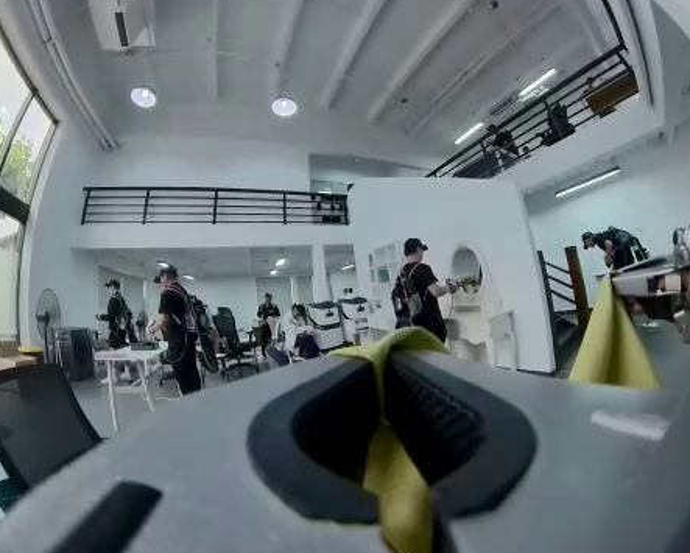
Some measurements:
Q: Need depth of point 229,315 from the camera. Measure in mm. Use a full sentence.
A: The distance between the lens and point 229,315 is 3666 mm.
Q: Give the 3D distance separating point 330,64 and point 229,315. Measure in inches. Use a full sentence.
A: As the crow flies, point 330,64 to point 229,315 is 217.6 in.
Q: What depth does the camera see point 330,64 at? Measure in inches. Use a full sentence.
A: From the viewpoint of this photo, point 330,64 is 158.5 in away.
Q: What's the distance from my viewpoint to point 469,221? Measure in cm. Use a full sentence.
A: From where the picture was taken, point 469,221 is about 241.5 cm away.
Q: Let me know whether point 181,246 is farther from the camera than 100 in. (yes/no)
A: Yes
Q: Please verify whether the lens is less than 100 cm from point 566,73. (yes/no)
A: No
